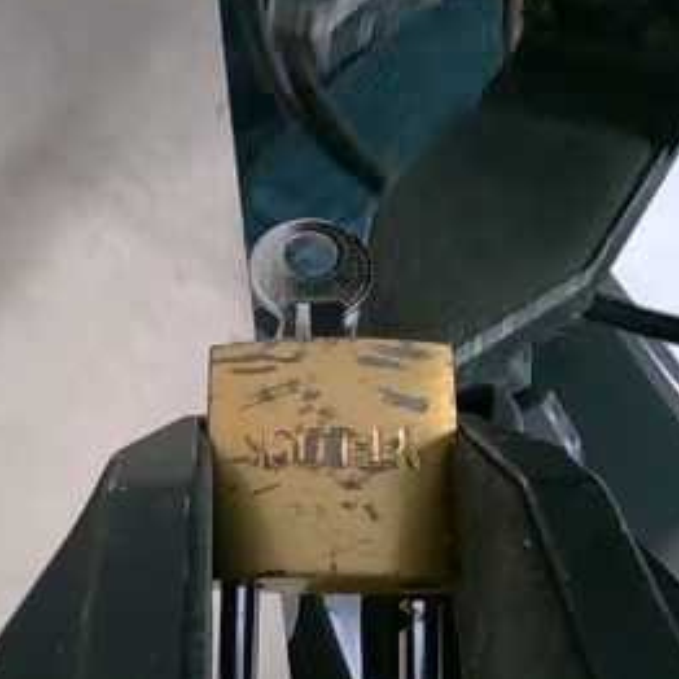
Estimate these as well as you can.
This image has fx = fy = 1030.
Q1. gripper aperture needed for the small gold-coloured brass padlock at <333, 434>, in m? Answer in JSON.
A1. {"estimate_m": 0.022}

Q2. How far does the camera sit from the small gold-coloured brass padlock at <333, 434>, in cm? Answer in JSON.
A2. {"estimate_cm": 9.7}

